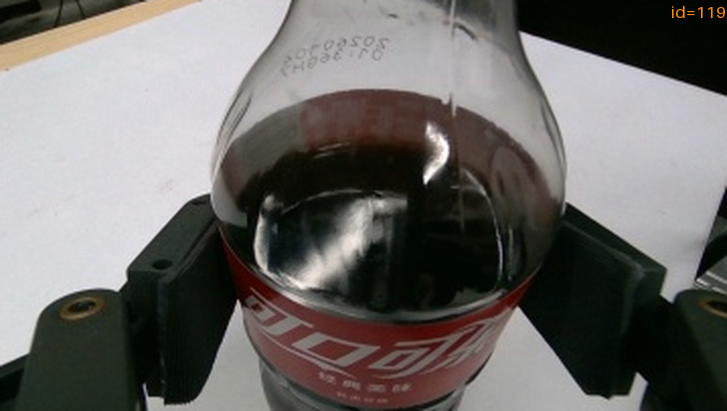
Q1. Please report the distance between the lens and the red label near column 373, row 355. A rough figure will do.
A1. around 7cm

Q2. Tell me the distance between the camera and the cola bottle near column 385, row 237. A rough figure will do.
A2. around 7cm

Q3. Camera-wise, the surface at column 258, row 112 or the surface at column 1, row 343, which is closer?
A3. the surface at column 258, row 112

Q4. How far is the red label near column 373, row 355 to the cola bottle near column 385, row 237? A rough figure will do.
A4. around 2cm

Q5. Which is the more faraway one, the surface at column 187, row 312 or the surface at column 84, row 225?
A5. the surface at column 84, row 225

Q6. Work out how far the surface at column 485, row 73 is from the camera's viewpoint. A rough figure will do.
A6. around 7cm

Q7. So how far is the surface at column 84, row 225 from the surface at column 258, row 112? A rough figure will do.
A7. around 23cm

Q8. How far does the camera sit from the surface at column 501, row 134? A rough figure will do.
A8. around 7cm

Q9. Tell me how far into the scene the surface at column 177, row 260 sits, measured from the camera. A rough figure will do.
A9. around 8cm

